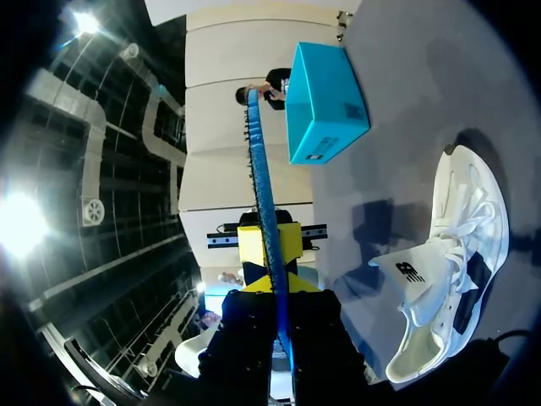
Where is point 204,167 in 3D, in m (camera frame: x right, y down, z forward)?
(-0.804, -0.422, 1.705)

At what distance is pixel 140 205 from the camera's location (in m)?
4.12

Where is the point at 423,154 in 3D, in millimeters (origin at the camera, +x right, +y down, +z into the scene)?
(227, -86, 208)

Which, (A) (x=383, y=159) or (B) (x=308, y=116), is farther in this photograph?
(B) (x=308, y=116)

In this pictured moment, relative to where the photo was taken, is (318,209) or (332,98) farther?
(318,209)

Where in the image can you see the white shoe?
(456, 279)

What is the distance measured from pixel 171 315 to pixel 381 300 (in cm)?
756.8

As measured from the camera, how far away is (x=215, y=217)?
163.1cm

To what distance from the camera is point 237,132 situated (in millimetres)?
1741

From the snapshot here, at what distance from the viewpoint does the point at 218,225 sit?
1.67 metres

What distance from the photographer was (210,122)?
165.8cm

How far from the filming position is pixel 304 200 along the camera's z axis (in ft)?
5.56

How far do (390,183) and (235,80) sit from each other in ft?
6.40

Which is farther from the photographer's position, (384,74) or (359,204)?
(359,204)

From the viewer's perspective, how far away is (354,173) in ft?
1.51

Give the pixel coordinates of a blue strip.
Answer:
(259, 169)

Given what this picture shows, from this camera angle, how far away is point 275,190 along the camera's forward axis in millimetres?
1690

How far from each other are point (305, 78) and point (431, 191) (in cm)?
53.7

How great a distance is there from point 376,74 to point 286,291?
1.421 ft
